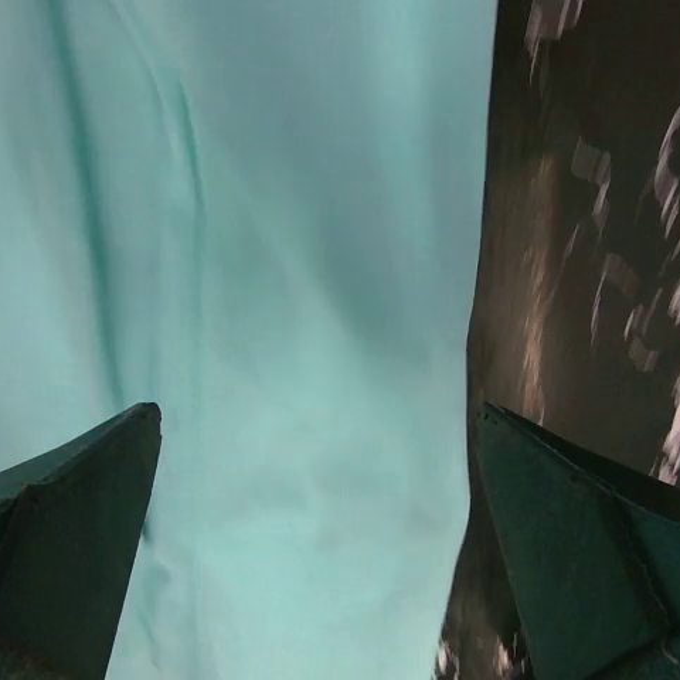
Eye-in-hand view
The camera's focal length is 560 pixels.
Looking down the gripper's axis, how far ahead of the tips is the cloth seen at (200,208)? Answer in meters. Leave out the unit.

0.065

Can you confirm the jaws are lined up with the cloth seen at (200,208) to within 0.02 meters? Answer yes or no.

No.

